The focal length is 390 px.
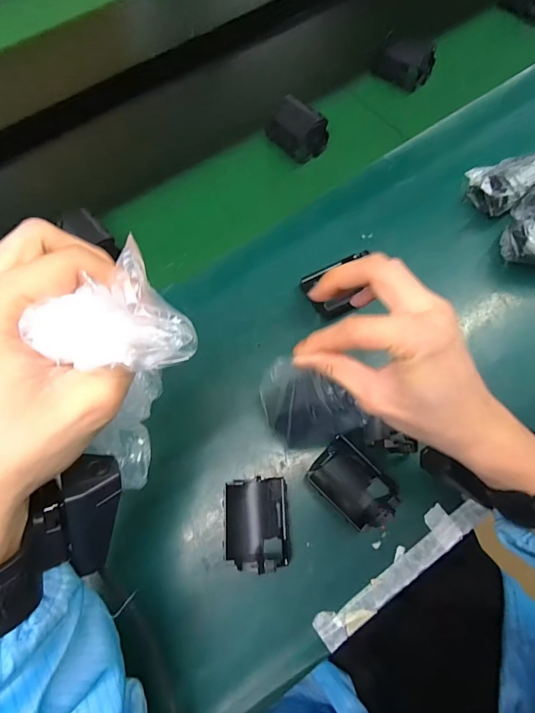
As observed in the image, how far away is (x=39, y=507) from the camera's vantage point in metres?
0.206

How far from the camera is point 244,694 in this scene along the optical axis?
0.314 metres

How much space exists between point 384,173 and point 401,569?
42.3cm

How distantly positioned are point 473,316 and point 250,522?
12.02 inches

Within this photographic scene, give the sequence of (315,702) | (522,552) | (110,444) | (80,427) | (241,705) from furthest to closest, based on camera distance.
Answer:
(315,702), (241,705), (522,552), (110,444), (80,427)

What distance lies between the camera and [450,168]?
0.469 meters

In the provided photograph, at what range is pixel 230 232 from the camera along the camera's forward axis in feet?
1.479

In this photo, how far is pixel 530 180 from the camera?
41.6 cm

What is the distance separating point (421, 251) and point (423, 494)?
10.25 inches

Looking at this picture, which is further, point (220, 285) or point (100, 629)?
point (220, 285)

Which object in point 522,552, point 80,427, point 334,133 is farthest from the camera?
point 334,133

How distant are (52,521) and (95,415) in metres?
0.077

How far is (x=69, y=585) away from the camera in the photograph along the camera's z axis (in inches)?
8.32

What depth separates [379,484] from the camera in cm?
35.1

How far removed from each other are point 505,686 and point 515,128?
61.0 cm

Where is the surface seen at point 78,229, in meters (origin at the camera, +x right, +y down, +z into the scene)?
(-0.201, -0.135, 0.418)

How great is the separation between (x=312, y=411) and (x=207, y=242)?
0.247m

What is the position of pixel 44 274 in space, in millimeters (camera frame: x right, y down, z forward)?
(-91, -34, 161)

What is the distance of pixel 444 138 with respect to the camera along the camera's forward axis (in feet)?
1.561

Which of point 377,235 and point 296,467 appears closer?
point 296,467

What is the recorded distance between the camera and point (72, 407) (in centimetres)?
16.2

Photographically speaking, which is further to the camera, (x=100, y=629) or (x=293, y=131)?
(x=293, y=131)

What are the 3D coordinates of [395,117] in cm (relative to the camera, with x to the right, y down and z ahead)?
(16.5, -30.9, 50.9)
